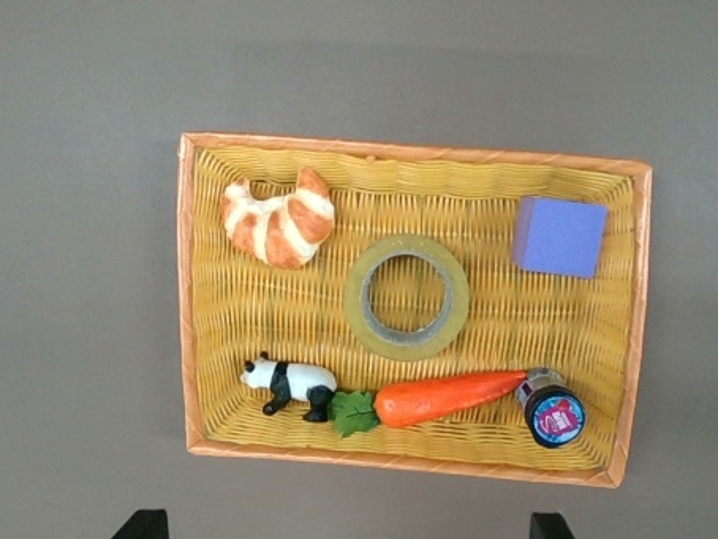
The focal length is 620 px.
Quick one: depth of the tray at <510, 312>, in cm? 57.6 cm
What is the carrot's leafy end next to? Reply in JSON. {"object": "carrot's leafy end", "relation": "next to", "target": "toy panda"}
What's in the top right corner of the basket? It's a purple-blue block.
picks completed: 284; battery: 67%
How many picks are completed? 284 picks
Any idea how far the point at <470, 370> is from the tray at <510, 312>, in cm? 6.8 cm
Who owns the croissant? I can't tell from the photo who owns it.
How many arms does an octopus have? An octopus has eight arms.
